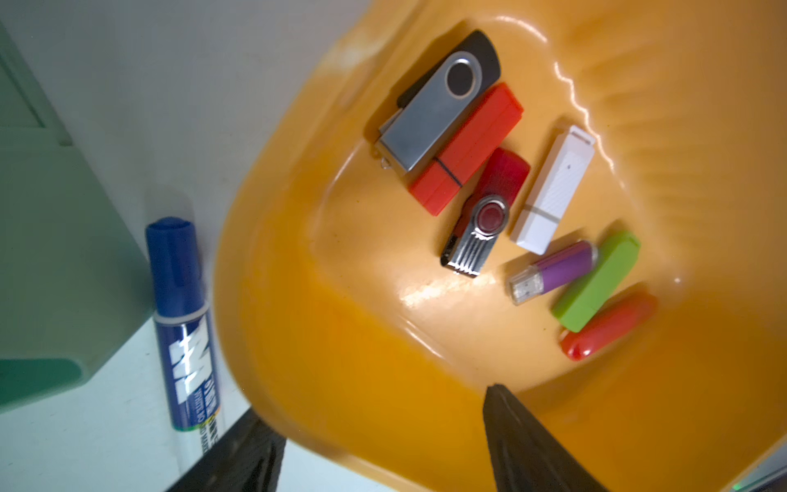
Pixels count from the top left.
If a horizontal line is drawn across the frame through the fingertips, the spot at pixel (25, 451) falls below it.
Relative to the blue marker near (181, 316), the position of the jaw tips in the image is lower.
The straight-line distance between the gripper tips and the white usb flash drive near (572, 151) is 116 mm.
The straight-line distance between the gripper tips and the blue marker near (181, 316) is 84 mm.
